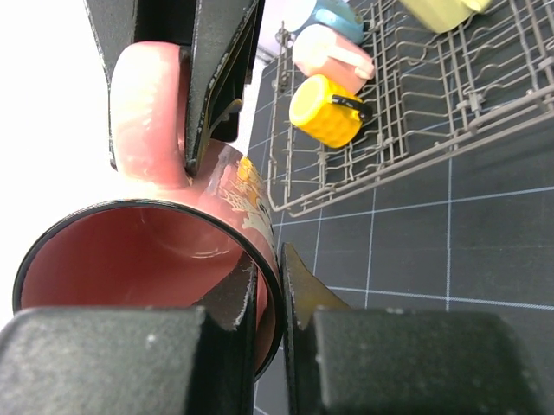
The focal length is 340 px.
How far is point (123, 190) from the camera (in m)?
0.10
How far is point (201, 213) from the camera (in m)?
0.11
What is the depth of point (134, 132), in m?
0.10
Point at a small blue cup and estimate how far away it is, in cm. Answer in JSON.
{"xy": [333, 13], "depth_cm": 51.6}
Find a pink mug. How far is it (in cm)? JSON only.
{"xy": [322, 52], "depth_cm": 49.8}
